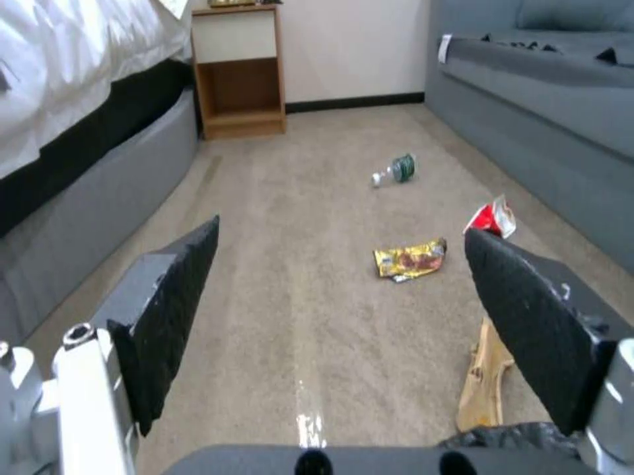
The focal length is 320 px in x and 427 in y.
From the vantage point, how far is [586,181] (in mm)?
801

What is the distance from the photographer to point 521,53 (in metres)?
1.01

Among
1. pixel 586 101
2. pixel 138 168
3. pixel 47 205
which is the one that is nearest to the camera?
pixel 47 205

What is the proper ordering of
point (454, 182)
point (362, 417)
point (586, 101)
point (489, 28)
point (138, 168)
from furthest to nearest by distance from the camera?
point (489, 28)
point (454, 182)
point (138, 168)
point (586, 101)
point (362, 417)

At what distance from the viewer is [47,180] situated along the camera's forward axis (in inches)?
26.09

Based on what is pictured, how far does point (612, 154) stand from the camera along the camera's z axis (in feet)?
2.38

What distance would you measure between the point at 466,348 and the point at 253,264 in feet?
1.64

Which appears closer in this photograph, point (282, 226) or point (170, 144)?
point (282, 226)

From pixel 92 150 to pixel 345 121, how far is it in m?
1.19

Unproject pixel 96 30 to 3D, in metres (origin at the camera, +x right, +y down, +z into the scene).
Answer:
(-0.506, -0.351, 0.725)

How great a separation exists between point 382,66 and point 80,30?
1.51 meters

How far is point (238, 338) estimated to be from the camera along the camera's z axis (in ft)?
2.09

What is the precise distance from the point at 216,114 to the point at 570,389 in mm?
1771

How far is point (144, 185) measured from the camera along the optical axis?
100.4 centimetres

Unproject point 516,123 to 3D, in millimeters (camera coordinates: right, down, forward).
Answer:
(643, -278, 1050)

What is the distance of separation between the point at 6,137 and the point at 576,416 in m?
0.71

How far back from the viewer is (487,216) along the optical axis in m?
0.86

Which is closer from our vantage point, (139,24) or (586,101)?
(586,101)

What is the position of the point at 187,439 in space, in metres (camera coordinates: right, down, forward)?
(-0.203, 0.235, 0.495)

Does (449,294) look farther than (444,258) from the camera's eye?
No

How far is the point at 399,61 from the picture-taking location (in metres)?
1.84

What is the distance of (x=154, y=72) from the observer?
116.4 centimetres

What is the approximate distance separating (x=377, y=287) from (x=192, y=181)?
0.83m
